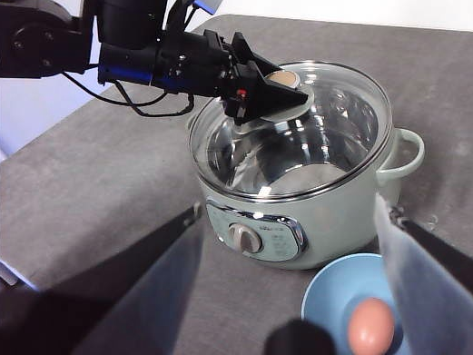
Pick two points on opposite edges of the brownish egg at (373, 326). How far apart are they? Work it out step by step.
Physical size ≈ 4.2 cm
Opposite edges: (348, 326), (394, 326)
Apparent size = 394 - 348 = 46 px
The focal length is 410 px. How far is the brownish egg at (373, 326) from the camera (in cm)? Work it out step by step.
Distance = focal length * physical size / apparent size = 410 * 4.2 / 46 = 37.4 cm
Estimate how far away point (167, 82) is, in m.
0.36
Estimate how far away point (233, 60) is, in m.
0.39
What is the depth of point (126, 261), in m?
0.09
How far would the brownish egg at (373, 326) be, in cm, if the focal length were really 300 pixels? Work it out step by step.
Distance = focal length * physical size / apparent size = 300 * 4.2 / 46 = 27.4 cm
